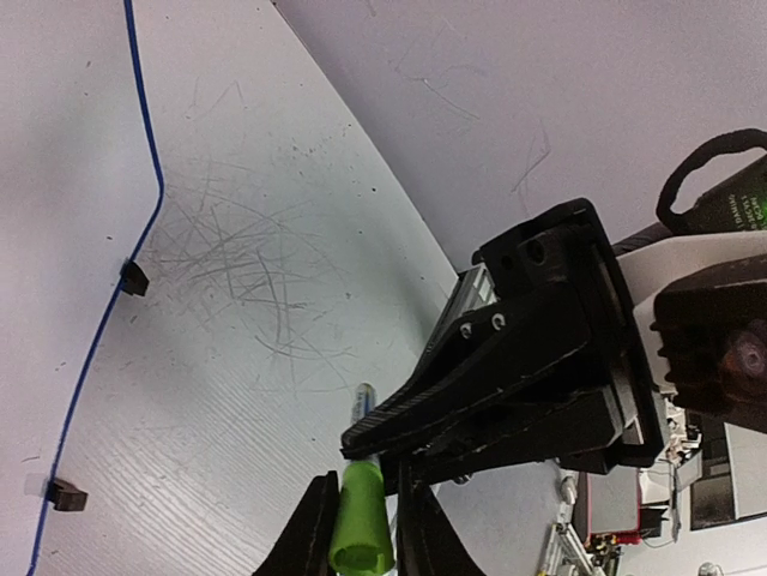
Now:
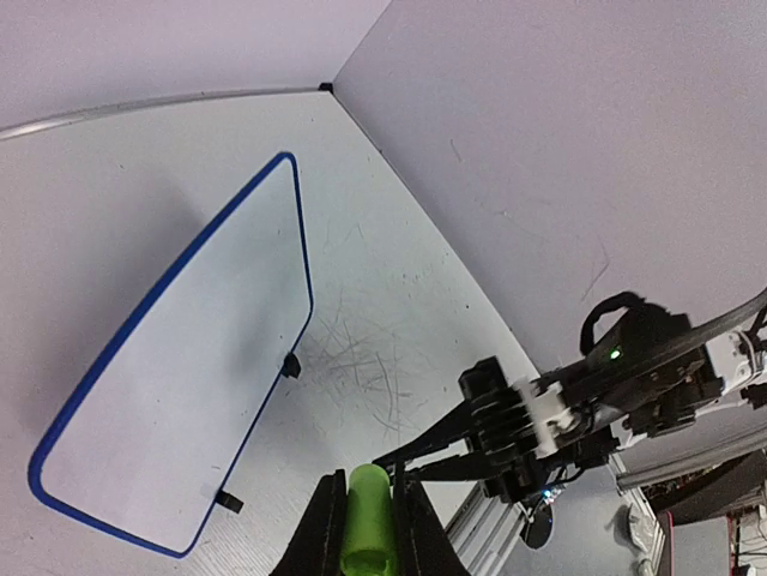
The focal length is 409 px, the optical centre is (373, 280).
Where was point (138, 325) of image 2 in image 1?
out of view
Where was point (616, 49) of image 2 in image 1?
out of view
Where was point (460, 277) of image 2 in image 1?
[365, 154]
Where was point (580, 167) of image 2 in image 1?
[527, 34]
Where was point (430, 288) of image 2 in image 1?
[328, 165]
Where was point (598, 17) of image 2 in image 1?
out of view
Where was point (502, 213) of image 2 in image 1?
[422, 79]
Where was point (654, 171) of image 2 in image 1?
[618, 53]
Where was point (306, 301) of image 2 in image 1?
[151, 182]
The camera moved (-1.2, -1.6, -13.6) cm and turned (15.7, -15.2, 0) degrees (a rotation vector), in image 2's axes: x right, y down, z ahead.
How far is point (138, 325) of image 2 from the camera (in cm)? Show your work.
Match in image 1: out of view, so can't triangulate
Estimated depth ≈ 19.0 cm
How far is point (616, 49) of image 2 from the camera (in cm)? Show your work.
Match in image 1: out of view, so can't triangulate
Estimated depth ≈ 47.5 cm
